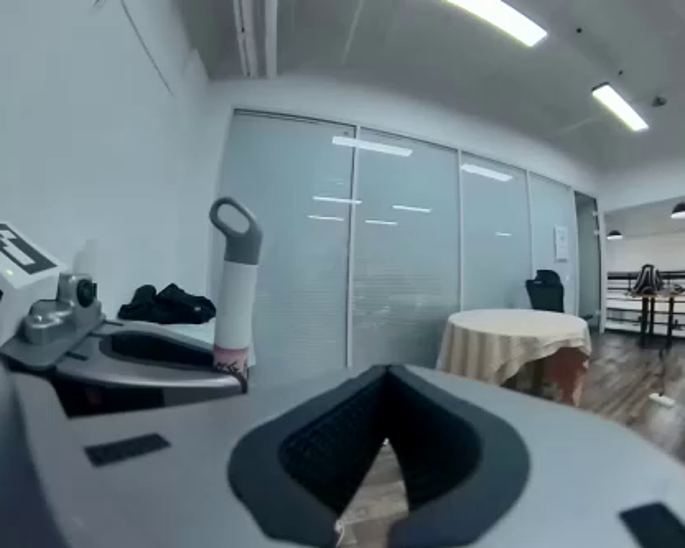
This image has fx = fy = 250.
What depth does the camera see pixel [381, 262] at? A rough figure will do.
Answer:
208 cm
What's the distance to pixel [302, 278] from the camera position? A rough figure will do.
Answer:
198 cm
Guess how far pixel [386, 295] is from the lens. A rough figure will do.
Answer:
210 cm
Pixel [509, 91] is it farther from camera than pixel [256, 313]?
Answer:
Yes
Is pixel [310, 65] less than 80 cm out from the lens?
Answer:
No
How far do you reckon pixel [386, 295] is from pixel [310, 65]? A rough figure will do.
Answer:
224 cm
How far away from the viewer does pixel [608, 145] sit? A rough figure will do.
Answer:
233 cm
